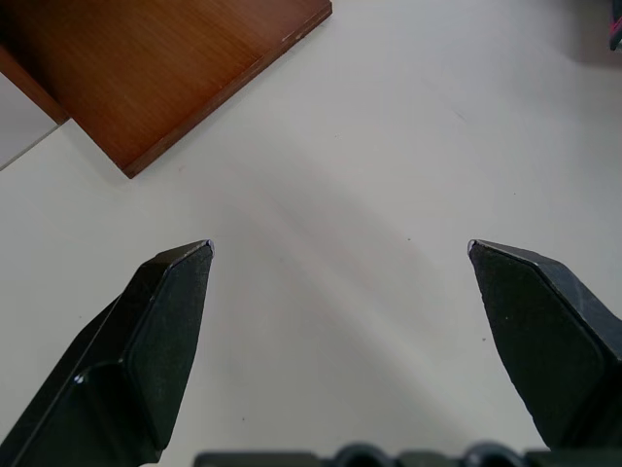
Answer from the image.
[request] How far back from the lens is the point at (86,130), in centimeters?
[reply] I'd estimate 22.8 cm.
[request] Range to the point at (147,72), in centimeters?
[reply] Approximately 24.2 cm.
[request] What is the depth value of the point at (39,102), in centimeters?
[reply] Close to 21.6 cm.
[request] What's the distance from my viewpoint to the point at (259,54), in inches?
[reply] Maybe 9.3 in.
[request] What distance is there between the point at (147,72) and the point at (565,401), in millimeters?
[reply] approx 266 mm
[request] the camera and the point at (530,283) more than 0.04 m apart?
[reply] Yes.
